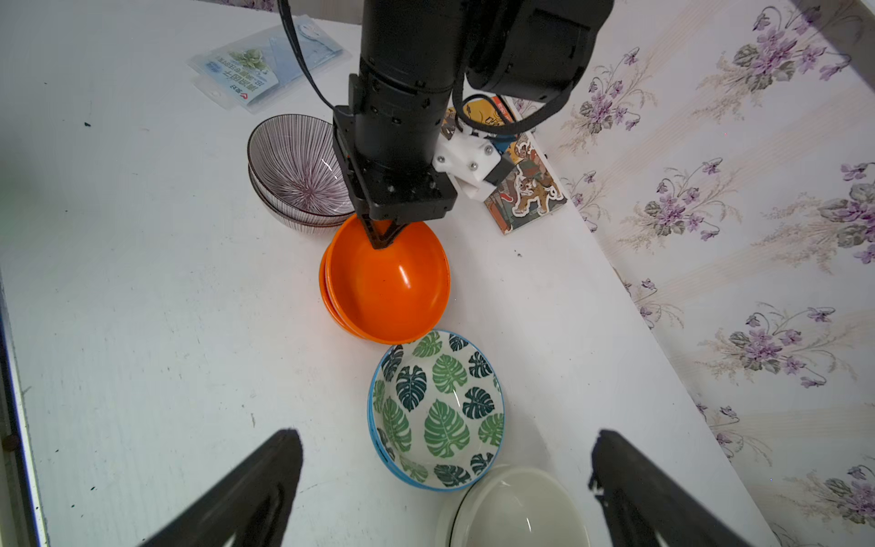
finger-to-leaf-print bowls @ column 435, row 407 gap: 8.6 inches
